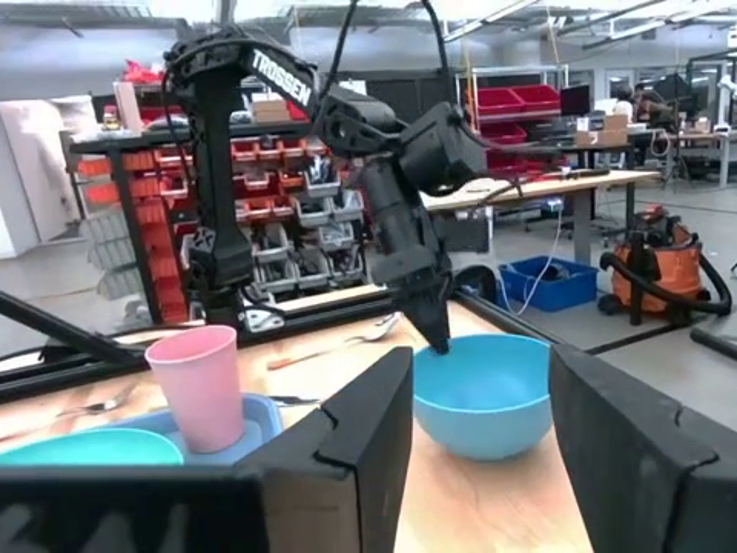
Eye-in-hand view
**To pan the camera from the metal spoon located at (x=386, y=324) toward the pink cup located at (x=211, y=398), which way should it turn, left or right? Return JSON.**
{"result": "left"}

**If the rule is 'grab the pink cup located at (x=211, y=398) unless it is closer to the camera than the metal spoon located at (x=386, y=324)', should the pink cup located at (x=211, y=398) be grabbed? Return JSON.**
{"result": "no"}

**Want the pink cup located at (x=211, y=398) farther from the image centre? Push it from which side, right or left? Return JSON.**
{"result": "right"}

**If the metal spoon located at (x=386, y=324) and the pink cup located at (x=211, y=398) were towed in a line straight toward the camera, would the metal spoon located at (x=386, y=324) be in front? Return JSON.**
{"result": "no"}

